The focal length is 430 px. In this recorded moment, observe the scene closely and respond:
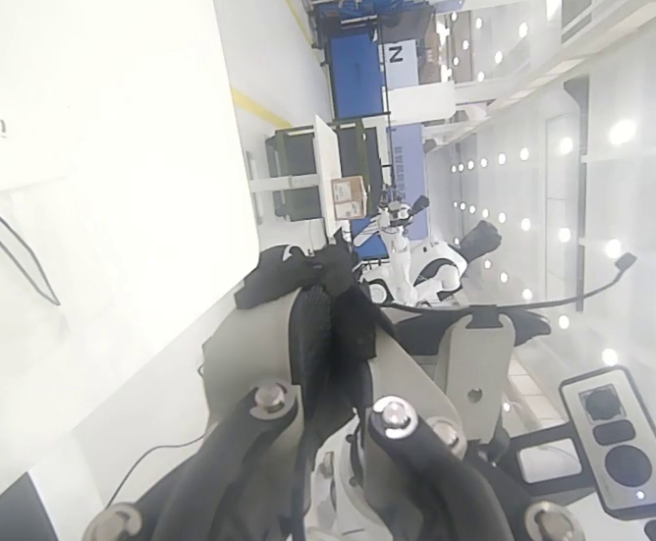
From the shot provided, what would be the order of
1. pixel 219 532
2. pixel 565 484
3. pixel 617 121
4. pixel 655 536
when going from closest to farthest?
pixel 219 532, pixel 565 484, pixel 655 536, pixel 617 121

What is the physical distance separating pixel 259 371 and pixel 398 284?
7.826 feet

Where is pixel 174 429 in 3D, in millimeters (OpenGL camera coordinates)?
(-594, -630, -1683)

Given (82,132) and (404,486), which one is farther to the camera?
(82,132)

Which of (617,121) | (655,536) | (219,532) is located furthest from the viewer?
(617,121)

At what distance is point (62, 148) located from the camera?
0.356 m

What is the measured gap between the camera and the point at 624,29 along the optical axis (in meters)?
5.002

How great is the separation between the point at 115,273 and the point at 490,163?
23.490ft

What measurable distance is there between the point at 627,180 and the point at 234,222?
227.44 inches

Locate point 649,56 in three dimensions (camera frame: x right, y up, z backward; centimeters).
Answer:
(350.2, 228.2, -482.2)

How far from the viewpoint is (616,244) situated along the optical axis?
5.236 meters

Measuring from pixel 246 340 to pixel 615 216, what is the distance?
624.5 cm

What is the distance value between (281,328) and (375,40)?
6.418m

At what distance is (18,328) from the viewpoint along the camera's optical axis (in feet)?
0.954

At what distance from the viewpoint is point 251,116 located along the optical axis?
3174mm

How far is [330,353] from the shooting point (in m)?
0.127

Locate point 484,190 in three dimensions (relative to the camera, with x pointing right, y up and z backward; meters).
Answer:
(2.468, 1.194, -6.860)

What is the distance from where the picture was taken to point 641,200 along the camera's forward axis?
4889mm

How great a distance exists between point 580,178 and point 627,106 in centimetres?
96.1

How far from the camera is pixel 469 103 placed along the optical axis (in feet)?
22.134

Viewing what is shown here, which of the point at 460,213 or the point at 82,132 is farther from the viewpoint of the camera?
the point at 460,213

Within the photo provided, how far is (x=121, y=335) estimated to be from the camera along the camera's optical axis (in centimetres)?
39.4

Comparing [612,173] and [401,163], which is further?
[401,163]
